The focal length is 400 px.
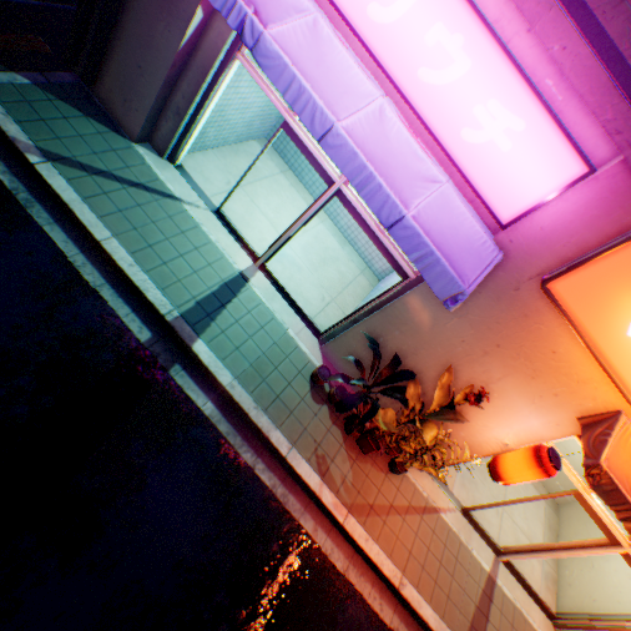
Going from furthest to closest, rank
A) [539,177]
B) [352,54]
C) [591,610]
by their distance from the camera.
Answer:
[591,610], [352,54], [539,177]

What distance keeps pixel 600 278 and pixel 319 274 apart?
207 inches

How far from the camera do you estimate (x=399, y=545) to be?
22.2 feet

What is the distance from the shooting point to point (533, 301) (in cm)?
512

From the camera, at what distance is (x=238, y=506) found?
572cm

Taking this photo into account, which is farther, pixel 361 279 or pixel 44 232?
pixel 361 279

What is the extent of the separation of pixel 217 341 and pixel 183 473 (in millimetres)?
1882

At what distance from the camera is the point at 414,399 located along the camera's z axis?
6.49 metres

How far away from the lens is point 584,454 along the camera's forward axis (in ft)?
16.6

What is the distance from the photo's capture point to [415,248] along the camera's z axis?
4.70m

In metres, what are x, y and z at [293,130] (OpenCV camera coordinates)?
(-0.31, -2.77, 5.83)

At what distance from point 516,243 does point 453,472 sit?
5.48m

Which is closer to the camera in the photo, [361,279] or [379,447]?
[379,447]

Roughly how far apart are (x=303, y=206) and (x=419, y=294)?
4.40 meters

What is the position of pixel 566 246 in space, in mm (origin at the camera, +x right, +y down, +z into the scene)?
(3074, -848, 4589)

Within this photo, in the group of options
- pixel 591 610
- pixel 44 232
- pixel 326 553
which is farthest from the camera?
pixel 591 610

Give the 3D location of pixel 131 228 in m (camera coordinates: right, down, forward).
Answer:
(-2.79, -1.35, 6.30)

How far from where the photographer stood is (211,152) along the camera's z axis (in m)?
8.13

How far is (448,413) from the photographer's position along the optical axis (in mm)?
6135

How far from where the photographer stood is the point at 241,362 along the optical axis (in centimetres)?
646

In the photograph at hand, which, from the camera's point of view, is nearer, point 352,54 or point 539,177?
point 539,177

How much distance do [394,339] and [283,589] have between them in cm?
380

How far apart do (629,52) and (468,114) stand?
151 centimetres
